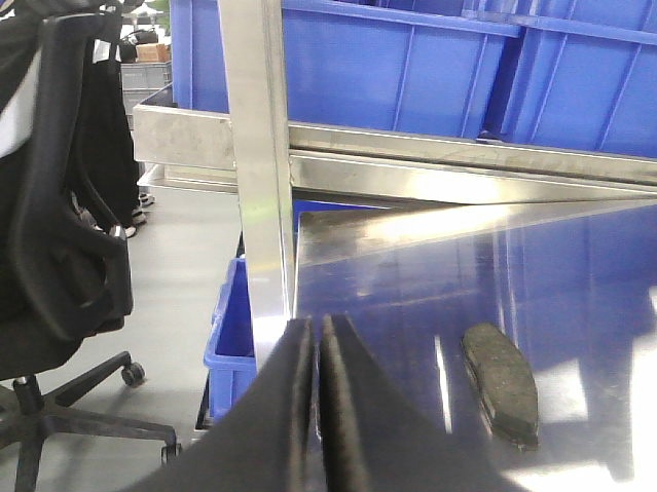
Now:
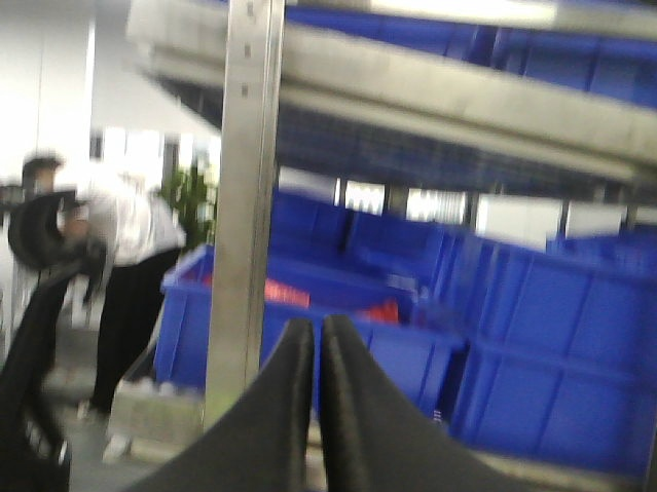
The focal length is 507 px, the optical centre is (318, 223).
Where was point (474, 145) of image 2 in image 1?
out of view
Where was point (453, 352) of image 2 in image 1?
[507, 39]
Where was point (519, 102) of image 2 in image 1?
out of view
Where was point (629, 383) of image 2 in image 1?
out of view
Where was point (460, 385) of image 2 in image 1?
[514, 79]
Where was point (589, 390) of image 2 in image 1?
out of view
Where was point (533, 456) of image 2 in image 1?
[594, 148]
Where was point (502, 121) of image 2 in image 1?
out of view
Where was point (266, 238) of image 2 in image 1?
out of view
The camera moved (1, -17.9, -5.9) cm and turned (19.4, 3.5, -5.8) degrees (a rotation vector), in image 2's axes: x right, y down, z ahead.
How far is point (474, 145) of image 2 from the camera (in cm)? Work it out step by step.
Match in image 1: out of view, so can't triangulate
Depth ≈ 72.3 cm
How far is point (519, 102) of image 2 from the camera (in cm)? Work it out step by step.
Match in image 1: out of view, so can't triangulate
Depth ≈ 68.9 cm
